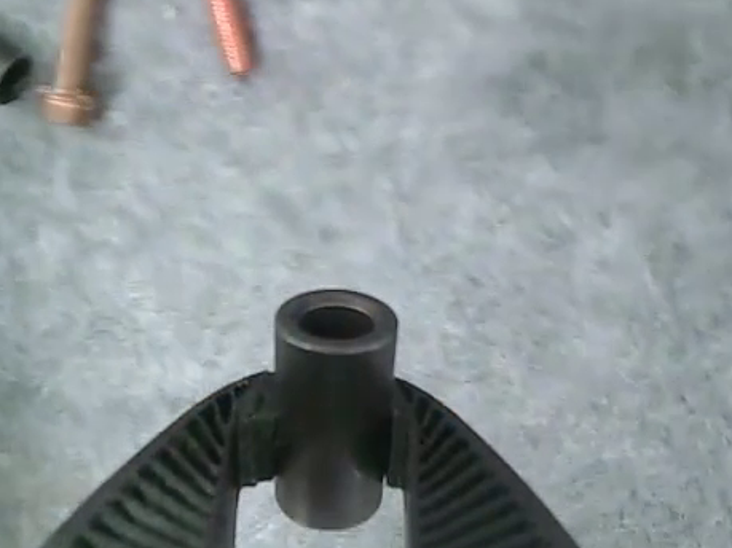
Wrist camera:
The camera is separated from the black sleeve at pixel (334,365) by 10.6 centimetres.
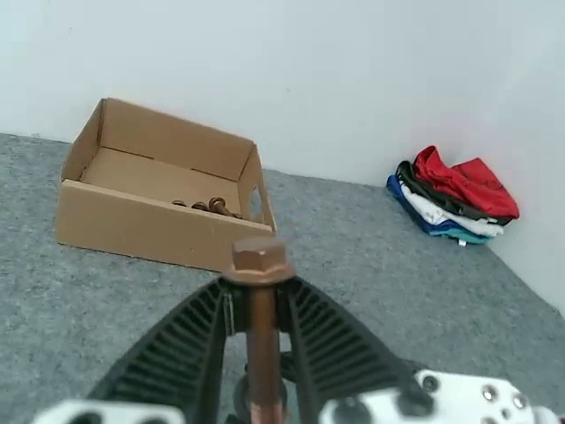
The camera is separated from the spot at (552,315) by 62.0 centimetres.
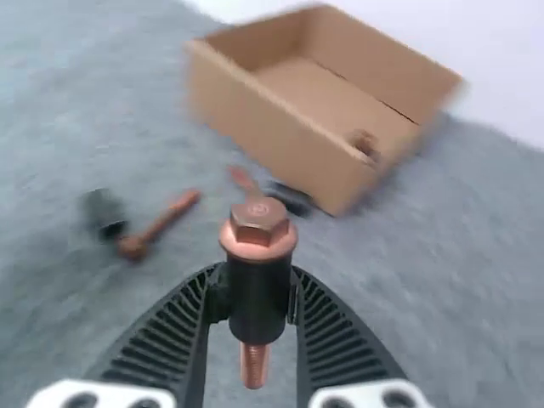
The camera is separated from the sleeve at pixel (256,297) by 10.9 centimetres.
